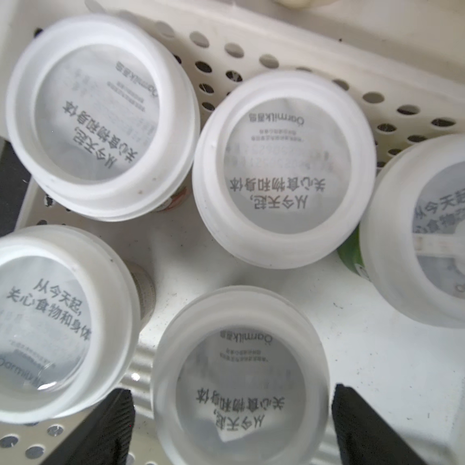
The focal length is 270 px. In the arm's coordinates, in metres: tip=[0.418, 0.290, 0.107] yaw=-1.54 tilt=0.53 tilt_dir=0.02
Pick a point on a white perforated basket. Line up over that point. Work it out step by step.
White perforated basket: pixel (427, 373)
Where the gripper would land: (235, 397)
Gap right in the image ~ 0.124 m
Gap up in the image ~ -0.020 m (as if seen from straight overhead; perspective puts the point's pixel above the landing spot)
Image right, in the arm's axes = (cos(yaw), sin(yaw)) = (cos(-1.54), sin(-1.54)) = (0.031, -1.000)
Image up, in the arm's axes = (-sin(yaw), cos(yaw)) = (1.000, 0.031)
Move = gap right * image right + gap up * image up = 0.124 * (0.031, -1.000) + (-0.020) * (1.000, 0.031) = (-0.016, -0.125) m
Target = tip + move = (0.418, 0.290) + (-0.016, -0.125) = (0.402, 0.165) m
Distance to move = sqrt((-0.016)**2 + (-0.125)**2) = 0.126 m
Lined up before the move (within 0.02 m)? 0.126 >= 0.02, so no
